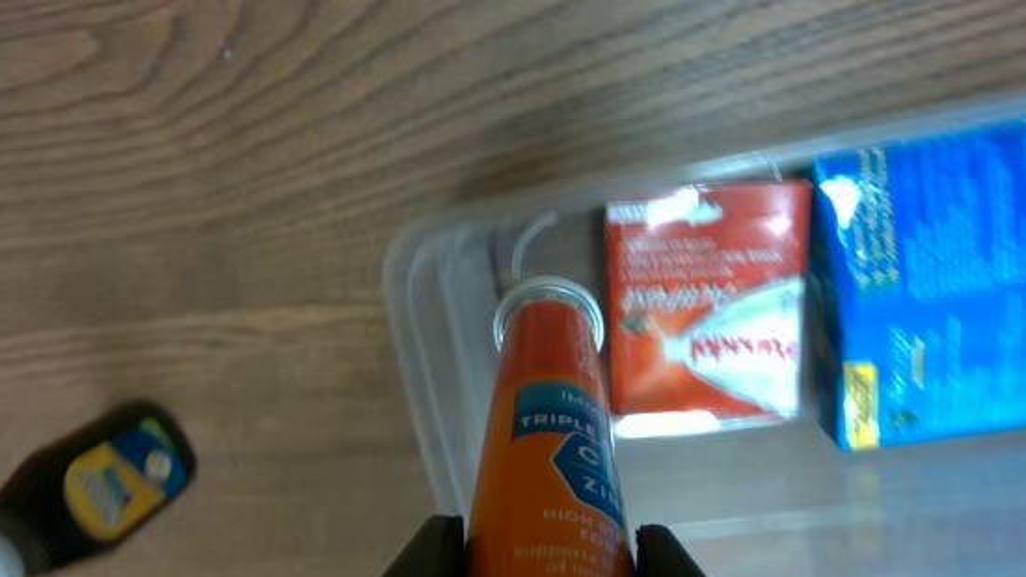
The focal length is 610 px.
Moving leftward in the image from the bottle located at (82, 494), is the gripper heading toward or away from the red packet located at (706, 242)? Away from.
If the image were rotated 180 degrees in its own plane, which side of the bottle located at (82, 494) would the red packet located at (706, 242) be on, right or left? Left.
